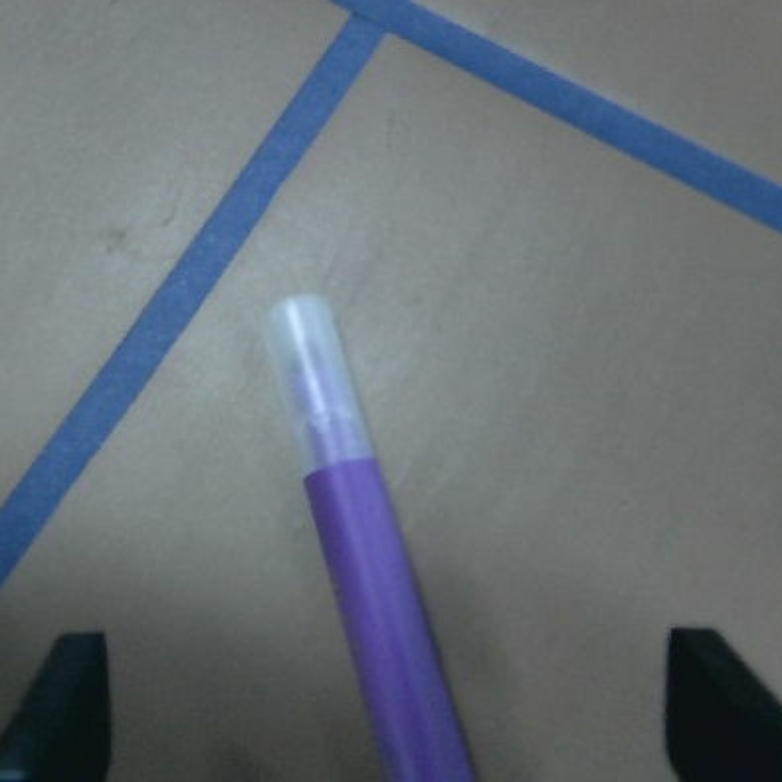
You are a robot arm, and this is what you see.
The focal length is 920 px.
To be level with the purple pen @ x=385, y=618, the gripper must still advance 0.013 meters.
